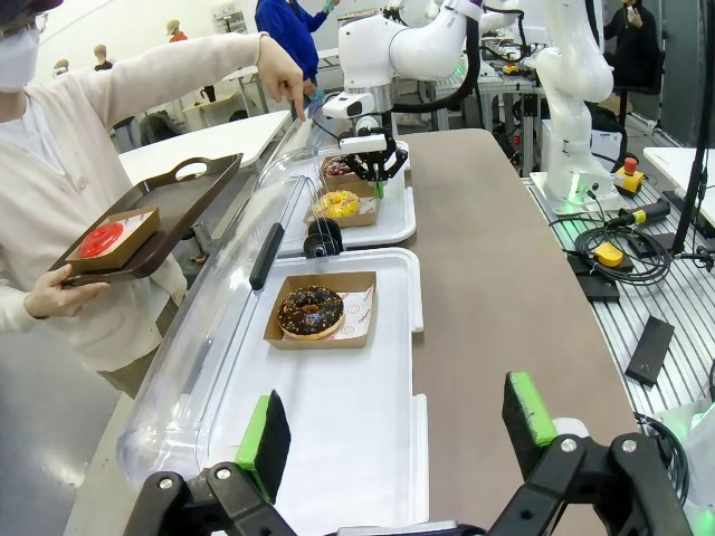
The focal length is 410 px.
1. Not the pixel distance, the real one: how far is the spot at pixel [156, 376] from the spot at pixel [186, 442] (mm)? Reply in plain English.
The direct distance between the spot at pixel [156, 376] and the spot at pixel [186, 442] works out to 90 mm.
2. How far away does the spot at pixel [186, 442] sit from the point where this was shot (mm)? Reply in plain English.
The spot at pixel [186, 442] is at a depth of 256 mm.
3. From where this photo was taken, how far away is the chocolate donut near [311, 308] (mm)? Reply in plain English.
The estimated depth of the chocolate donut near [311, 308] from the camera is 557 mm.
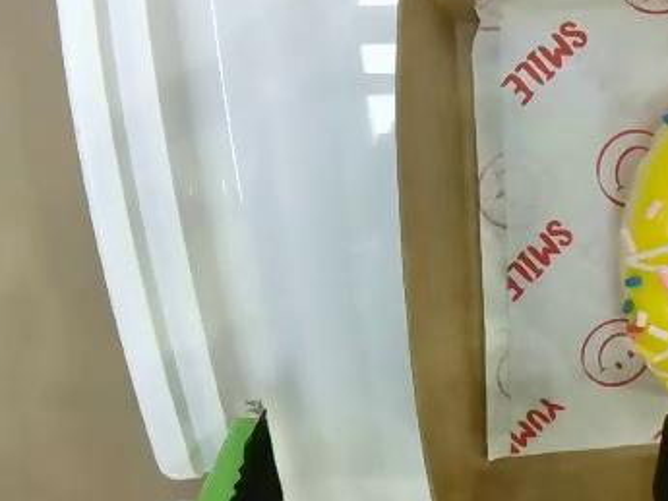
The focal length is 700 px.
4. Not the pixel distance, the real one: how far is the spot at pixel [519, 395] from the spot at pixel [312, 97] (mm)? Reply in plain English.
The direct distance between the spot at pixel [519, 395] and the spot at pixel [312, 97] works out to 85 mm.
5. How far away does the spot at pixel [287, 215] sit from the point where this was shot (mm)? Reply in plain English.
The spot at pixel [287, 215] is at a depth of 156 mm.
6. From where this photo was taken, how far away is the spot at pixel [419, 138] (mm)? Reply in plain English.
The estimated depth of the spot at pixel [419, 138] from the camera is 125 mm.
